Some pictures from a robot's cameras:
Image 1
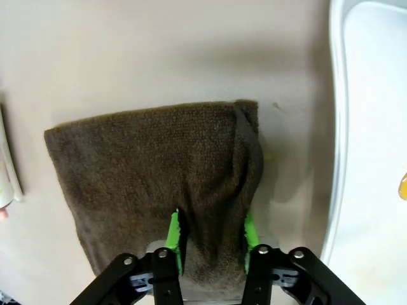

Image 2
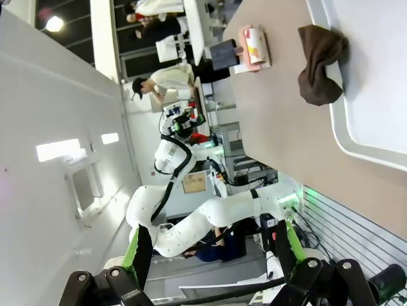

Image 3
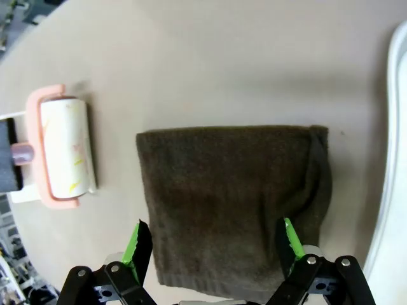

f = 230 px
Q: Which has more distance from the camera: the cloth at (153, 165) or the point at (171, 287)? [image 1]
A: the cloth at (153, 165)
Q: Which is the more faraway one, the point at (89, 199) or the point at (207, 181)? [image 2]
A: the point at (207, 181)
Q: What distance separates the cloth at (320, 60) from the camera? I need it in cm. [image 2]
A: ~32.9 cm
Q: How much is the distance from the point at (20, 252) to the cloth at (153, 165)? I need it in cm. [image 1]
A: ~30.2 cm
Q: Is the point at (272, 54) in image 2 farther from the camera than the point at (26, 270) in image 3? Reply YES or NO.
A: NO
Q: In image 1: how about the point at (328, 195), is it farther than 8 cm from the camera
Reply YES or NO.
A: YES
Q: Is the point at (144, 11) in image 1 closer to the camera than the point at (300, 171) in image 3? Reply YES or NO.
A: YES
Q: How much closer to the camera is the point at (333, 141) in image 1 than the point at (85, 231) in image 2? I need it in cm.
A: 254.9 cm
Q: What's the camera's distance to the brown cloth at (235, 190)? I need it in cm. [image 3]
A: ~17.5 cm
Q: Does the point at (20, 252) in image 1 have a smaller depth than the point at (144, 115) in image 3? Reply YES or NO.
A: NO
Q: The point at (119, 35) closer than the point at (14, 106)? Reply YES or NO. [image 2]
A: NO
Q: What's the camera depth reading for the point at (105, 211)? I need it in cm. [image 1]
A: ~15.9 cm
